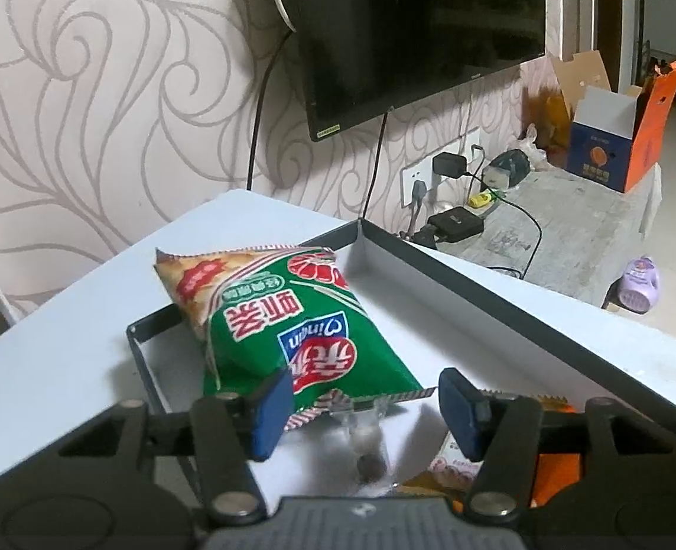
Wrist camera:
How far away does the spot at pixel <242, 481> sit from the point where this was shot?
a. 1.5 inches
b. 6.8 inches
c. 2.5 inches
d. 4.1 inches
c

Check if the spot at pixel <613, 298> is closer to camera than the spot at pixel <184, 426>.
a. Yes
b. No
b

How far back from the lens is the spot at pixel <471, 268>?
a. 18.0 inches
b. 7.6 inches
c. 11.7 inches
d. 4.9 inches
c

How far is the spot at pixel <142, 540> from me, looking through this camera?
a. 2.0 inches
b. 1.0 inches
a

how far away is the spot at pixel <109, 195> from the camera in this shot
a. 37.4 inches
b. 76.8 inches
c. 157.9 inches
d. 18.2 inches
d

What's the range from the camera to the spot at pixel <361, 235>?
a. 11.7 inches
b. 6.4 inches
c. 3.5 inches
a

